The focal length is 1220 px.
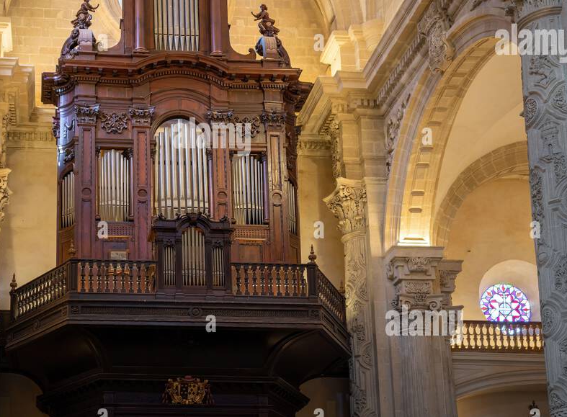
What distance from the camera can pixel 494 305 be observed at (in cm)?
2699

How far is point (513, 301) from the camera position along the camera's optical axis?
27122mm

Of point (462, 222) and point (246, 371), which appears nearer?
point (246, 371)

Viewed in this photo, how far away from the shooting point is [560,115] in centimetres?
1386

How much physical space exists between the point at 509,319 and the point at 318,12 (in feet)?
25.8

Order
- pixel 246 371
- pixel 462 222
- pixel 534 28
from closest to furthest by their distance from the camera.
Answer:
pixel 534 28
pixel 246 371
pixel 462 222

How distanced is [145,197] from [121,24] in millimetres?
3819

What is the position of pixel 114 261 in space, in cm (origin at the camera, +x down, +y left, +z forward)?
(87, 274, 1963)

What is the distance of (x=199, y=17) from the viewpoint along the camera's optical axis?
74.4 ft

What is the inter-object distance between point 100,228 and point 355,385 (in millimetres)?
5417

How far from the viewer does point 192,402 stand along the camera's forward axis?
2037cm

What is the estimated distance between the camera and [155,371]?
20.3 m

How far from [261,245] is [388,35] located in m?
4.29

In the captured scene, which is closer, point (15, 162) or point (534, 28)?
point (534, 28)

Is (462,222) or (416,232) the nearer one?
(416,232)

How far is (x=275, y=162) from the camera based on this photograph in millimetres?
21796

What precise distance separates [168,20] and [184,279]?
18.1 ft

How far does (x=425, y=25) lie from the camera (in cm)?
1974

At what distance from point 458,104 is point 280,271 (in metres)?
4.05

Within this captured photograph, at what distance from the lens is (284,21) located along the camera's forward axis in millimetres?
26216

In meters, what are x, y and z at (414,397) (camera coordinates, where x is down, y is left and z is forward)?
(3.23, -2.24, 21.12)

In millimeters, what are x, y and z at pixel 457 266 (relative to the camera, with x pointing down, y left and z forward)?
(1039, -3095, 21997)

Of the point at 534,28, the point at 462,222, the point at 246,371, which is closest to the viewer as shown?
the point at 534,28
